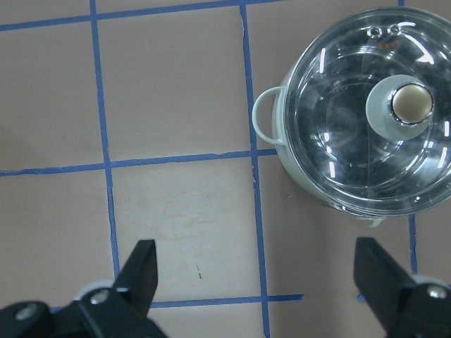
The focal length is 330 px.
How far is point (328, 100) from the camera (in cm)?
47.1
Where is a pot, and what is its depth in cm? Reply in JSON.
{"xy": [339, 114], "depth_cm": 47.4}
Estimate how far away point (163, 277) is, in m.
0.536
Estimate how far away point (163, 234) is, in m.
0.533
